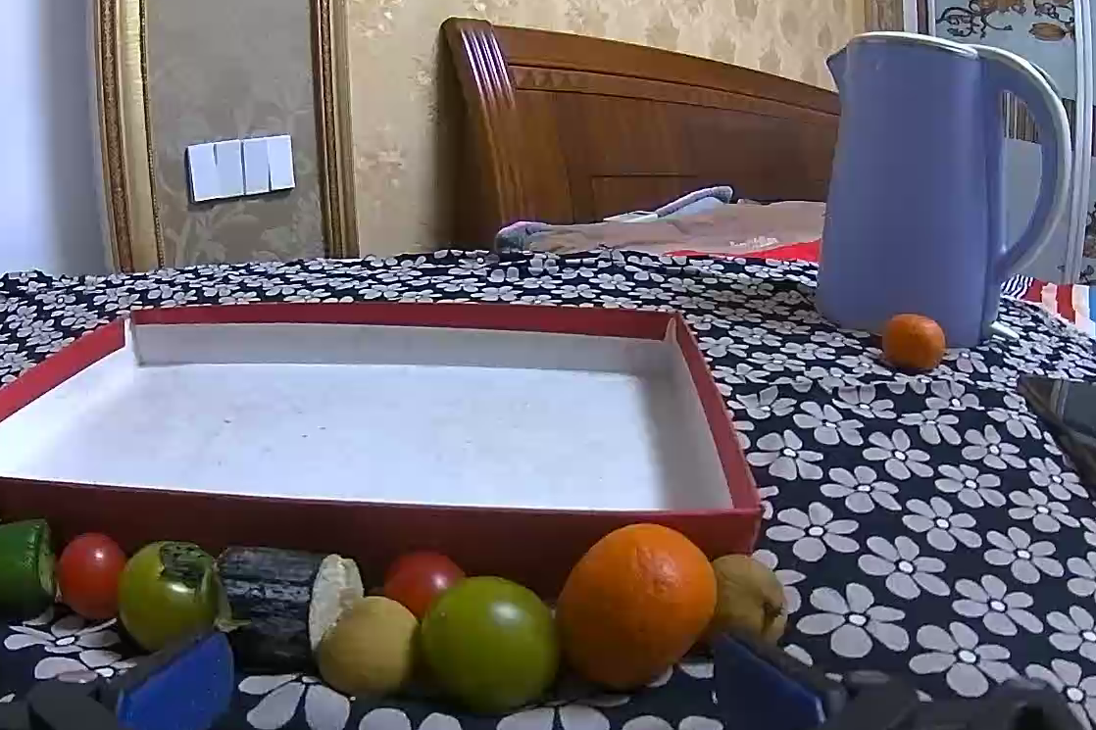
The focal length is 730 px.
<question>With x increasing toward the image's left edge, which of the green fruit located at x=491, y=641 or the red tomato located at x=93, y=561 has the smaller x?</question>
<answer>the green fruit</answer>
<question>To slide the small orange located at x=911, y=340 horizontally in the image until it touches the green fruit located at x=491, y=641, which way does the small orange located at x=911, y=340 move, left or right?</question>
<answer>left</answer>
